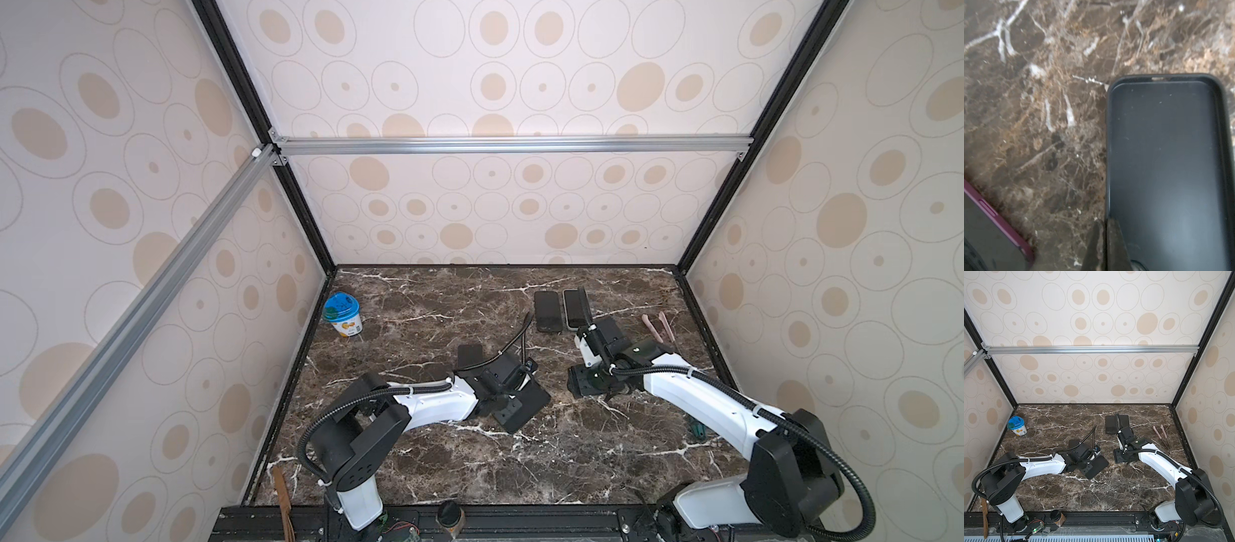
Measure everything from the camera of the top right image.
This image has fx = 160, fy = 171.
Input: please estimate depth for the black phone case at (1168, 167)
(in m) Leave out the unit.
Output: 0.105
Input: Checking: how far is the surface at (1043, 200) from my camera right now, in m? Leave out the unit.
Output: 0.122
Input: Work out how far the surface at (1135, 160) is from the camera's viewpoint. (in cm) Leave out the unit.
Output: 10.8
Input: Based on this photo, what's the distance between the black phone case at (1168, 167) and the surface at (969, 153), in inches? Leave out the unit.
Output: 6.1
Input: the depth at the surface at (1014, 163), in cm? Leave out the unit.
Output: 12.8
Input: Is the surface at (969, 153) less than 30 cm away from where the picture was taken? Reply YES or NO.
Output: YES.
